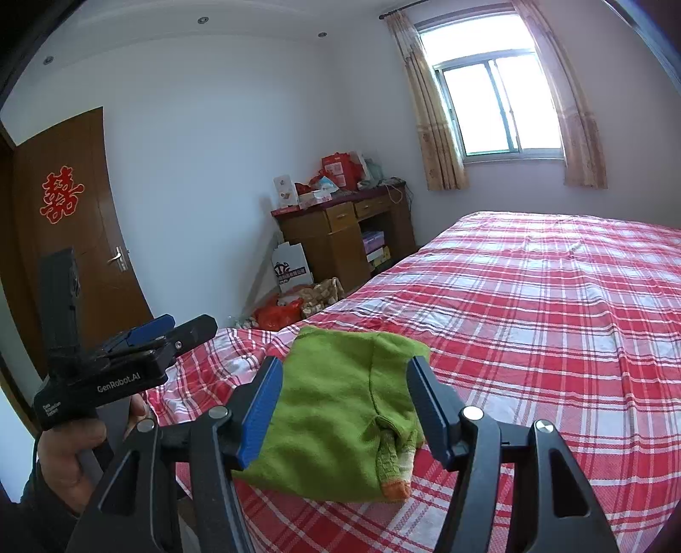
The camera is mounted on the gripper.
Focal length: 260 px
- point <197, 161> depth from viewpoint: 1.4 m
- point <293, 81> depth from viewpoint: 1.8 m
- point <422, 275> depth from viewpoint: 0.6 m
